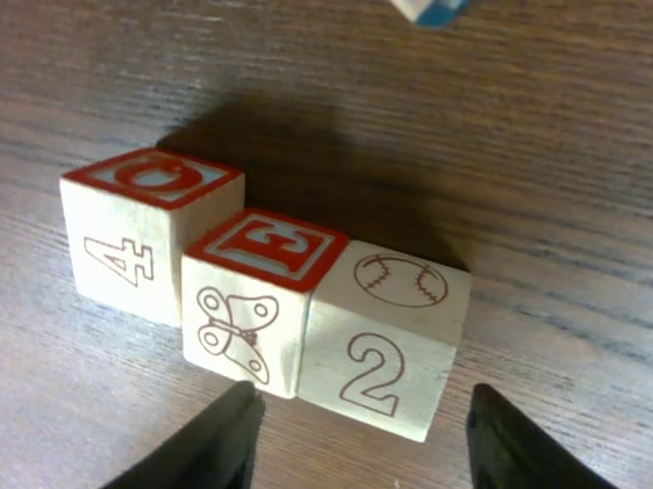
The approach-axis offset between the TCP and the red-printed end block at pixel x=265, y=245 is 1.9 cm.
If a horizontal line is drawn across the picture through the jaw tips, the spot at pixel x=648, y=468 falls below it.
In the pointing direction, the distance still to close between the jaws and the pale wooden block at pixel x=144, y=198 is 1.5 cm.
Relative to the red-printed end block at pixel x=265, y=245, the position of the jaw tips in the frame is lower.
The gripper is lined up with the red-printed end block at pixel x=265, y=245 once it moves 2.1 cm left and 2.9 cm up.
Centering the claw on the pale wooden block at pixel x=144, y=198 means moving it 4.5 cm left and 4.1 cm up.
